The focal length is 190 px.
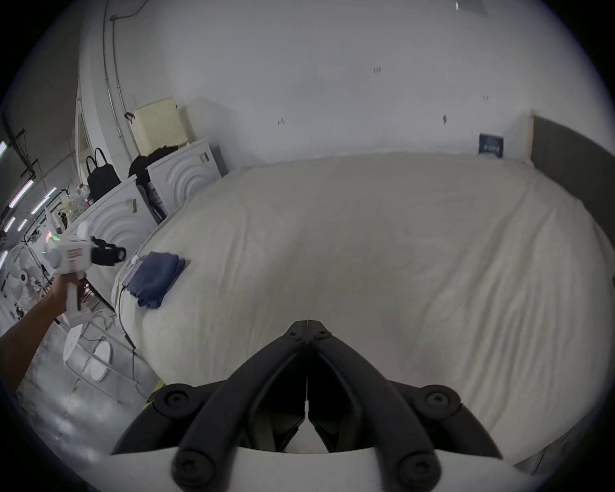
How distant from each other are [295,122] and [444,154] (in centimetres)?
88.8

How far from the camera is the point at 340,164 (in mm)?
817

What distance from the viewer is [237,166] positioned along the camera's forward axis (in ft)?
4.671

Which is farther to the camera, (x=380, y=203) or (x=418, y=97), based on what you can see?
(x=418, y=97)

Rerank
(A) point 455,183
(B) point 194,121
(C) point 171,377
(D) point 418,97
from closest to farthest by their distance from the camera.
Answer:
(C) point 171,377, (A) point 455,183, (D) point 418,97, (B) point 194,121

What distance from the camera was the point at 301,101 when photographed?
923 mm

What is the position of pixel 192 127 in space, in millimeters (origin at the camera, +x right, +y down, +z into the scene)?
(-1051, -1072, 1290)

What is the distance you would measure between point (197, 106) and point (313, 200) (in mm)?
1519

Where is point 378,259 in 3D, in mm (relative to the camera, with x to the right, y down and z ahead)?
(131, 25, 332)

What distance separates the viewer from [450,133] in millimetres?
719

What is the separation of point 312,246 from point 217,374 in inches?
12.08

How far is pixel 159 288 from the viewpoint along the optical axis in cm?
39.9

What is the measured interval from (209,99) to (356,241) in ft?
5.217

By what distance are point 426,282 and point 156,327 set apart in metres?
0.564

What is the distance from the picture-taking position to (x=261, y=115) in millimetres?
1063

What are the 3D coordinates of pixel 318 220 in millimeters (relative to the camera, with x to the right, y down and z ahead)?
(27, -66, 477)

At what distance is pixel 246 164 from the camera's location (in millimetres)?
1377

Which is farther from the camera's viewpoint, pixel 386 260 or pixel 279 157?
pixel 279 157

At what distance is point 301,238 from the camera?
0.437 m

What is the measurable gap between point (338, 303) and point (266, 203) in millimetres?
464

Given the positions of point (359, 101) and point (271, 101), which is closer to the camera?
point (359, 101)

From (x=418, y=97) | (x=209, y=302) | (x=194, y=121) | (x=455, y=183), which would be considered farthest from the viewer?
(x=194, y=121)

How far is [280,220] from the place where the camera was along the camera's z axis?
0.519 metres
